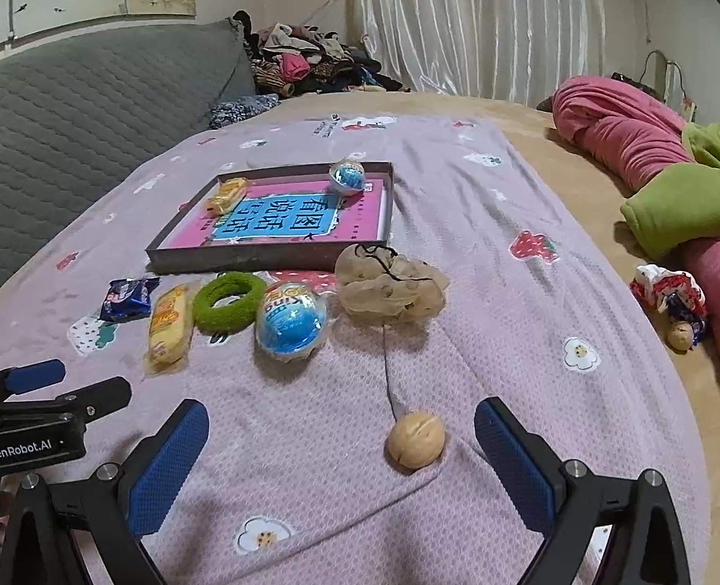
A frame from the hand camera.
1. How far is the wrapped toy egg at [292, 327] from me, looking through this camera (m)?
Maybe 0.207 m.
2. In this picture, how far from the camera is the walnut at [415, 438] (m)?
0.169 m from the camera.
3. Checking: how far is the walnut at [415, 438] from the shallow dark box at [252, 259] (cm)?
The distance is about 25.5 cm.
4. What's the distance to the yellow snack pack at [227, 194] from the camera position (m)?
Maybe 0.447 m.
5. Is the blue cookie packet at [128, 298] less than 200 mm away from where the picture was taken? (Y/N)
N.
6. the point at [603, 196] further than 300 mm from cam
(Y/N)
Y.
